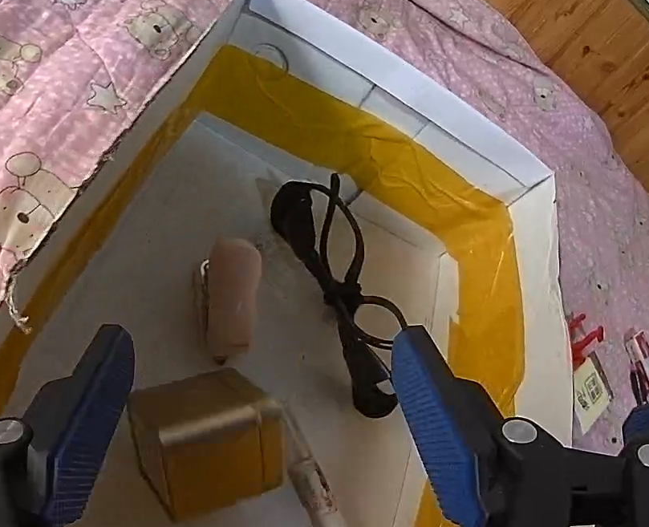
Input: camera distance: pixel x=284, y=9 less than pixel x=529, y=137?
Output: yes
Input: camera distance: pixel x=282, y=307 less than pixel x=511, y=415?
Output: no
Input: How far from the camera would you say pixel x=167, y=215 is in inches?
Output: 10.9 inches
